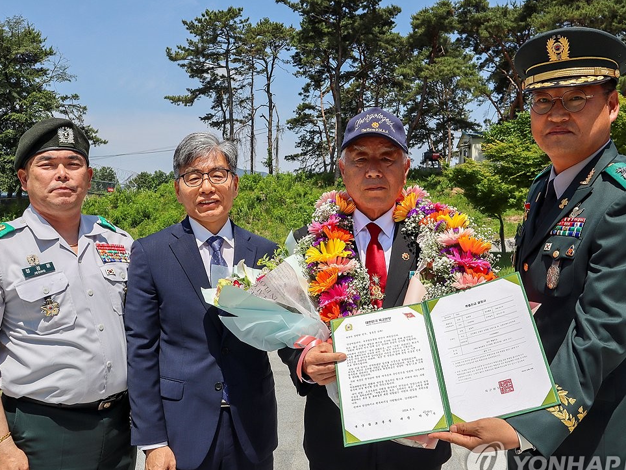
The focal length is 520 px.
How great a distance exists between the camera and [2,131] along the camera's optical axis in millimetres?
32212

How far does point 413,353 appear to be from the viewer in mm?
1848

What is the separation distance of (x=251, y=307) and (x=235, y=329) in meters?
0.13

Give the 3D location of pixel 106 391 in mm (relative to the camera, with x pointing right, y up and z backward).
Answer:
(-966, -732, -2436)

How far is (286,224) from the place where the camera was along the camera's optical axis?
2209cm

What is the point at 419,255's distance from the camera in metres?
2.36

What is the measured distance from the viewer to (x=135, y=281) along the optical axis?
7.87 ft

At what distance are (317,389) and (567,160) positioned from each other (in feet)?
4.73

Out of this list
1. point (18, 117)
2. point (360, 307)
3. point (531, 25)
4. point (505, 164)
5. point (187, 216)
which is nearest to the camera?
point (360, 307)

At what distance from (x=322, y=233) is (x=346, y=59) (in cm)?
3066

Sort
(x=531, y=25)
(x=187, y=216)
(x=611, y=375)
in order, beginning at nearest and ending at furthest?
(x=611, y=375) < (x=187, y=216) < (x=531, y=25)

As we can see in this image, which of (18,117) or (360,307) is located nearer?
(360,307)

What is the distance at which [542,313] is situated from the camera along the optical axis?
2006mm

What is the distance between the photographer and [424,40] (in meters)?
29.6

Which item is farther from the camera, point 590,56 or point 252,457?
point 252,457

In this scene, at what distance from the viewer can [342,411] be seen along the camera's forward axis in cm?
184

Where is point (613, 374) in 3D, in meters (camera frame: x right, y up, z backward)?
(1.09, -0.50, -1.87)

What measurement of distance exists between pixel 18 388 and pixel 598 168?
2.60m

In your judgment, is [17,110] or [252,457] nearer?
[252,457]

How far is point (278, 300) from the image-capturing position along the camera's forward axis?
2212 mm

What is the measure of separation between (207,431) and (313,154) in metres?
35.7

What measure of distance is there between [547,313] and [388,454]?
2.97ft

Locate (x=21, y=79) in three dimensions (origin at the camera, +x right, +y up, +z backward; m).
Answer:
(-18.37, 9.76, -33.22)
